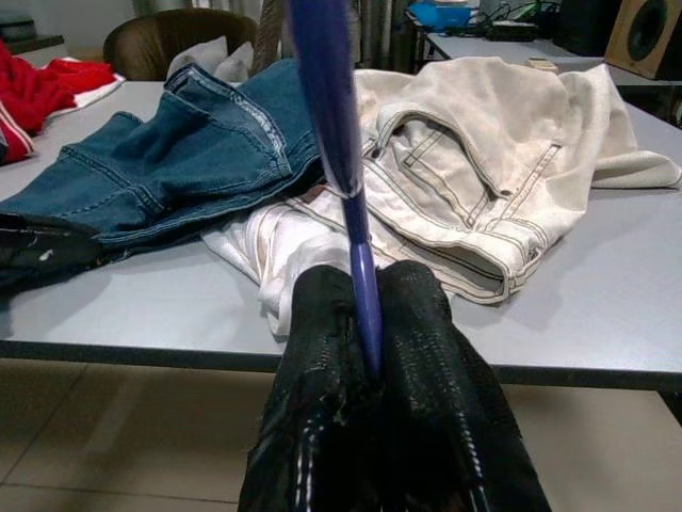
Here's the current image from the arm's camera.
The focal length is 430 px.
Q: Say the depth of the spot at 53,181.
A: 14.6 inches.
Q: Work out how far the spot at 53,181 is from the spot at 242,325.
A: 9.7 inches.
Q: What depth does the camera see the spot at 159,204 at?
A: 12.8 inches.
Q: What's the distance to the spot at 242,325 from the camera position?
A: 10.0 inches.
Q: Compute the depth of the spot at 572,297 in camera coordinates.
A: 11.3 inches.
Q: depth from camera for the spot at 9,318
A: 9.9 inches.
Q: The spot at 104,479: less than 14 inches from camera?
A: No.
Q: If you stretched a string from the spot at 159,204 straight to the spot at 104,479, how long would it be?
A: 31.4 inches.
